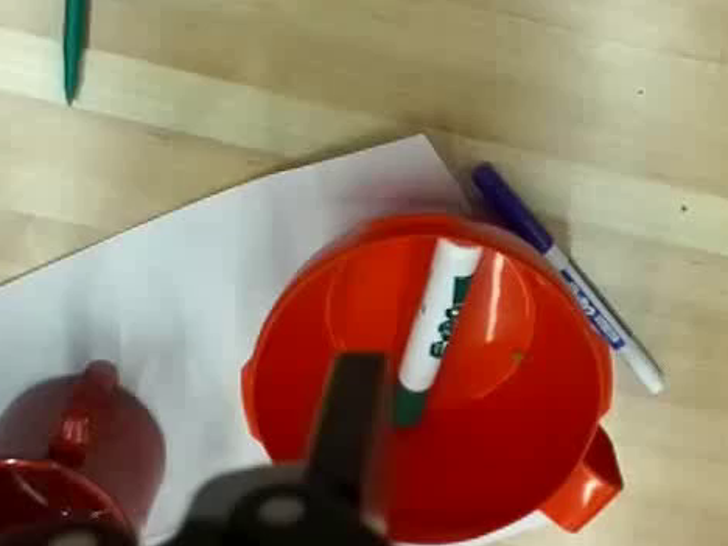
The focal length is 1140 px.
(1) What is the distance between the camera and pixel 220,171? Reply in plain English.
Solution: Measured from the camera, pixel 220,171 is 0.501 metres away.
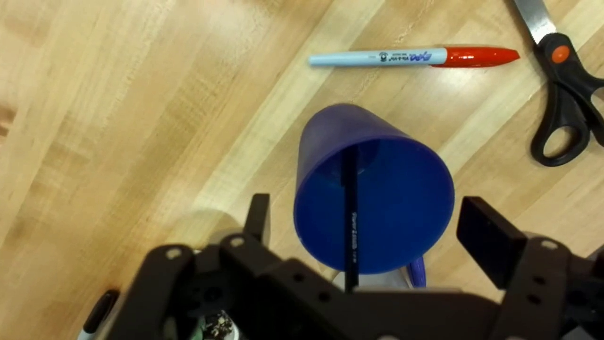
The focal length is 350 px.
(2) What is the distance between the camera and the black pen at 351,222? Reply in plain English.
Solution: Measured from the camera, the black pen at 351,222 is 0.198 metres away.
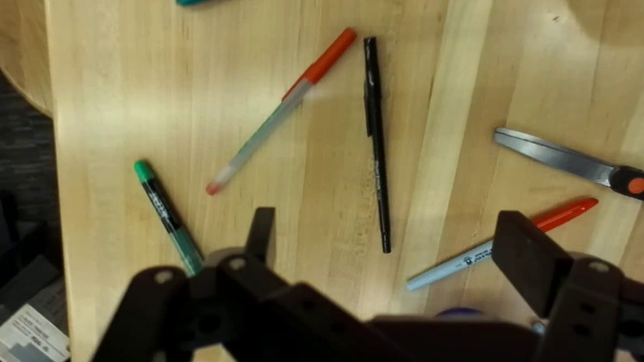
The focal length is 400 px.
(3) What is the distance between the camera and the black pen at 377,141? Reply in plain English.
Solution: Measured from the camera, the black pen at 377,141 is 0.273 metres away.
